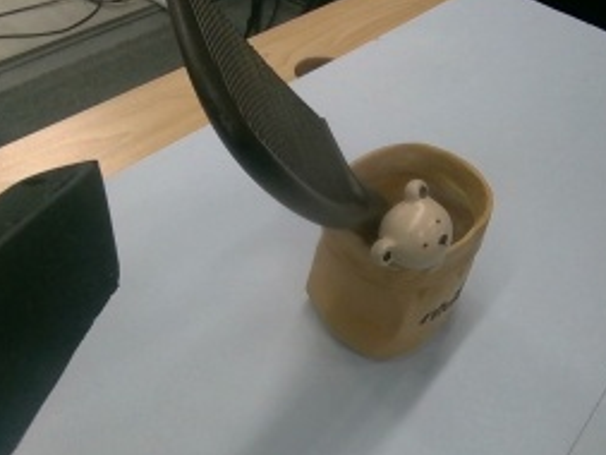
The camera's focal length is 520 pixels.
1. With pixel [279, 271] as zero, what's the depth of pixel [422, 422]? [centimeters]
-5.6 centimeters
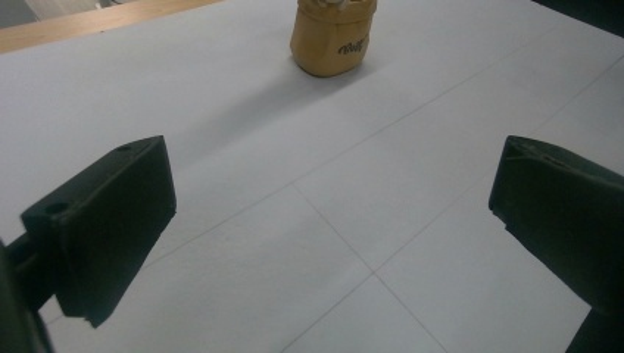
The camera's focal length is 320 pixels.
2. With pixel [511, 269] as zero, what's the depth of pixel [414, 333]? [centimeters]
-3.2 centimeters
